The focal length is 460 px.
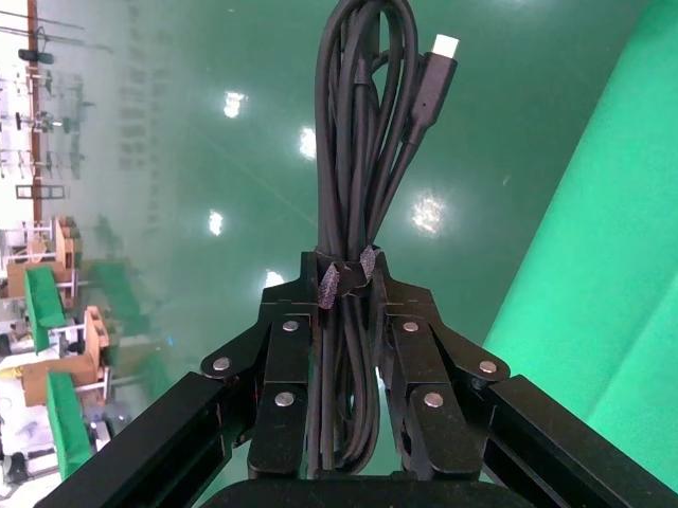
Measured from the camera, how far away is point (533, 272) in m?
0.49

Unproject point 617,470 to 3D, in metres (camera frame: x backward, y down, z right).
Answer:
(-0.083, 0.038, 0.049)

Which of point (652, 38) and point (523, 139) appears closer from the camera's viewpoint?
point (652, 38)

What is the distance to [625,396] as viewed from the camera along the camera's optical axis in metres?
0.43

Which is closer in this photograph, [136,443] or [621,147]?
[136,443]

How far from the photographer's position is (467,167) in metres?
0.54

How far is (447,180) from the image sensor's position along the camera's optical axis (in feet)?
1.84

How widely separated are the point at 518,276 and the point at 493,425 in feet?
1.41

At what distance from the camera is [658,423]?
1.361 feet

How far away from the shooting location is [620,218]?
0.42 m

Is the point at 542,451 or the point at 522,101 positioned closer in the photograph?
the point at 542,451

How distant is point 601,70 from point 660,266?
0.596 ft

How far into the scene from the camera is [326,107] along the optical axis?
14.2cm

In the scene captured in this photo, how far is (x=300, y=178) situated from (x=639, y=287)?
0.53 meters

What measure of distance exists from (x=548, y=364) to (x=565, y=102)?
26.4cm

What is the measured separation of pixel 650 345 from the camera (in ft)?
1.36

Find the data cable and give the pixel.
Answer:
(366, 127)

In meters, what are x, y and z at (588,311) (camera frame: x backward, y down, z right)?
(-0.452, 0.056, 0.239)
